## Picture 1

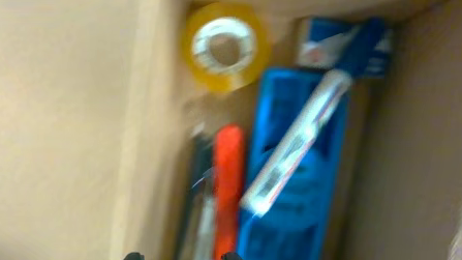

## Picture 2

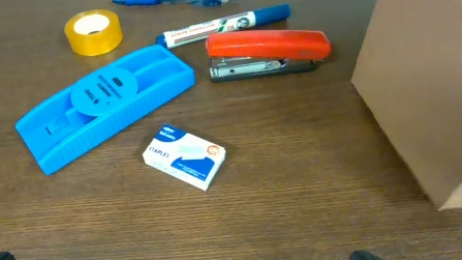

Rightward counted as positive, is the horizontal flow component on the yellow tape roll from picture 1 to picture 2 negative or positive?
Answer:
negative
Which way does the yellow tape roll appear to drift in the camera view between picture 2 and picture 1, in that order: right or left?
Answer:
right
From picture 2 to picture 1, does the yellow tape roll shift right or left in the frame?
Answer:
right
